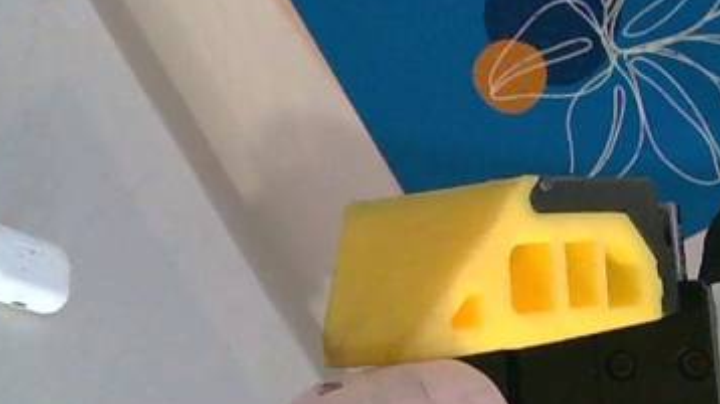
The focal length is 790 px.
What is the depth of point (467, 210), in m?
0.12
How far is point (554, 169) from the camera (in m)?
0.67
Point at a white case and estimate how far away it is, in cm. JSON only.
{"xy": [21, 268], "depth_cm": 44.0}
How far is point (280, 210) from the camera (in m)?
0.74
